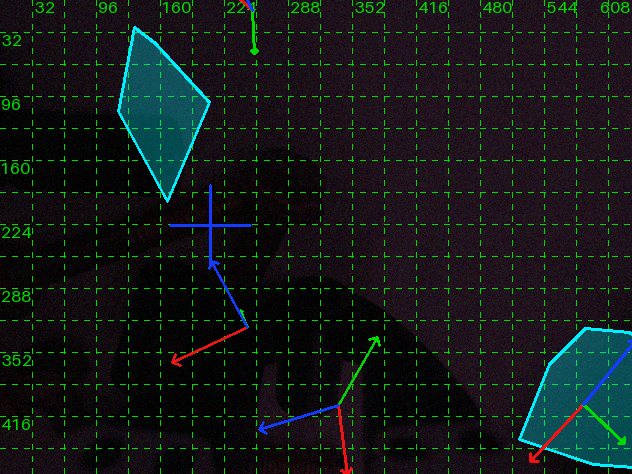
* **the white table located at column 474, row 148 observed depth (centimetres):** 10
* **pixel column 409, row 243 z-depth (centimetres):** 12
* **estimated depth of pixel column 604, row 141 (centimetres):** 10
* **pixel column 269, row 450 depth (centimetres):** 15
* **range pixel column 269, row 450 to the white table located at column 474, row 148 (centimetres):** 11
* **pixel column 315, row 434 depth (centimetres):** 15
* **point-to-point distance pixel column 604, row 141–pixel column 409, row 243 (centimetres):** 5
